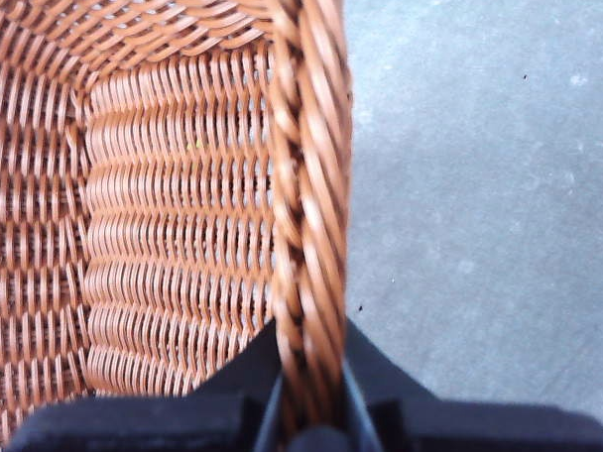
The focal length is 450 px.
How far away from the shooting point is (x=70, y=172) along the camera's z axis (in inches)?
9.77

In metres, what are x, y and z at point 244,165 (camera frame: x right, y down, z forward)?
(-0.025, -0.027, 0.199)

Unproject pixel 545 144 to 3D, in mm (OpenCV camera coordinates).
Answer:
(193, -65, 348)

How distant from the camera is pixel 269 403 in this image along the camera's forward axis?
2.98 inches

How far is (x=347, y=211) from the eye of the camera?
94 mm

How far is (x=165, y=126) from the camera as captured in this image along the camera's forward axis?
22.1 centimetres

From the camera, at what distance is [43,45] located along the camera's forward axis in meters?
0.227

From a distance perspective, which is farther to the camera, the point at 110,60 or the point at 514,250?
the point at 514,250

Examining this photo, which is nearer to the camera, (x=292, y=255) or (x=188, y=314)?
(x=292, y=255)

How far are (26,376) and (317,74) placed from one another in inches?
8.75

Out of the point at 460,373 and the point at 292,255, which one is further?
the point at 460,373

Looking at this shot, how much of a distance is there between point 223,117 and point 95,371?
0.147m

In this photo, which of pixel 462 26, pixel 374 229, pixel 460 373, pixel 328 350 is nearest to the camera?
pixel 328 350

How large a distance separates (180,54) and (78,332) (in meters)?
0.155

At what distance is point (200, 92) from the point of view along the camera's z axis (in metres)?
0.211

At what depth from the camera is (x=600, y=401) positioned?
279 millimetres

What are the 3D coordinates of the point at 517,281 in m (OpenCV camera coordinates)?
(0.155, 0.040, 0.319)

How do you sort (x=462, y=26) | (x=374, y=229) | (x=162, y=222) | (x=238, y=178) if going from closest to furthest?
(x=238, y=178)
(x=162, y=222)
(x=374, y=229)
(x=462, y=26)

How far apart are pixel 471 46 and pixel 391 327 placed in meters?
0.263

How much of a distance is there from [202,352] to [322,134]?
141mm

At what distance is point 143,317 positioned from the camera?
221 mm

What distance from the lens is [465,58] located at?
0.398 meters

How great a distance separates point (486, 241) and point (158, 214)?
240 mm
